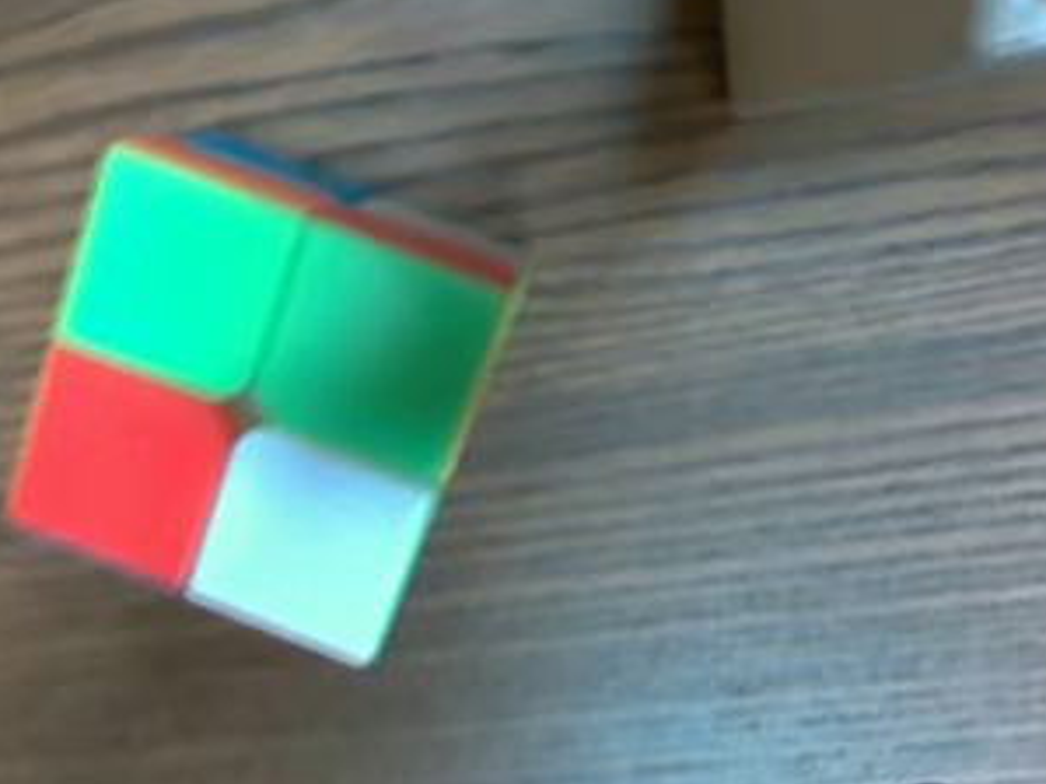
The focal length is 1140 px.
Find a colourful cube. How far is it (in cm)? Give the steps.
Location: (285, 316)
Edges: (61, 311), (456, 465)
Span in the image = √((456 - 61)² + (465 - 311)²) = 424 px
Physical span ≈ 4.9 cm
Depth = focal length × physical span / span in the image = 1140 × 4.9 / 424 = 13.2 cm
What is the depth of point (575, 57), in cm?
16.5
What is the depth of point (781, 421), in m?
0.171
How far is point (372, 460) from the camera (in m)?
0.131
